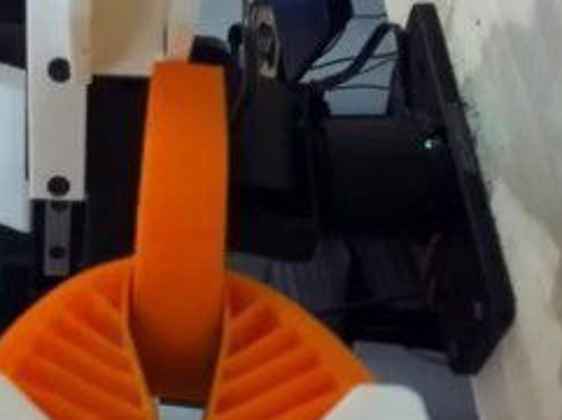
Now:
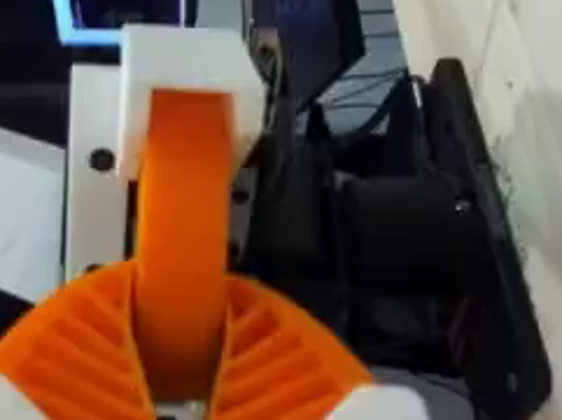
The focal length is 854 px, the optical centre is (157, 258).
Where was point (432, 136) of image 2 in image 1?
[407, 79]
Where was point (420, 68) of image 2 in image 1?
[397, 16]
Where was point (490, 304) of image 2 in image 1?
[459, 236]
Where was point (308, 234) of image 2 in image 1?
[280, 168]
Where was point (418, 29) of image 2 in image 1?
out of view
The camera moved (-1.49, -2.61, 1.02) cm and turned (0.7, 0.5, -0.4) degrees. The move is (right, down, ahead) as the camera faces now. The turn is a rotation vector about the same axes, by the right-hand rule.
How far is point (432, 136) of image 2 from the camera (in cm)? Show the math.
Same point in image 1: (407, 79)
Lens distortion: small
Corrected for the turn = (407, 79) rotated by (-0.7, -0.5, 0.4) degrees = (400, 92)
Shift in y = 92 - 136 = -44 px
Pixels from centre = 92 - 258 = -166 px
Depth = (focal length * move down - pixels from centre * move ahead) / shift = (854 * (-2.61) - (-166) * 1.02) / (-44) = (-2228.94 - (-169.32)) / (-44) = -2059.62 / (-44) = 46.8 cm
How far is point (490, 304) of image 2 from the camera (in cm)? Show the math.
Same point in image 1: (459, 236)
Lens distortion: small
Corrected for the turn = (459, 236) rotated by (-0.7, -0.5, 0.4) degrees = (451, 249)
Shift in y = 249 - 304 = -55 px
Pixels from centre = 249 - 258 = -9 px
Depth = (focal length * move down - pixels from centre * move ahead) / shift = (854 * (-2.61) - (-9) * 1.02) / (-55) = (-2228.94 - (-9.18)) / (-55) = -2219.76 / (-55) = 40.4 cm
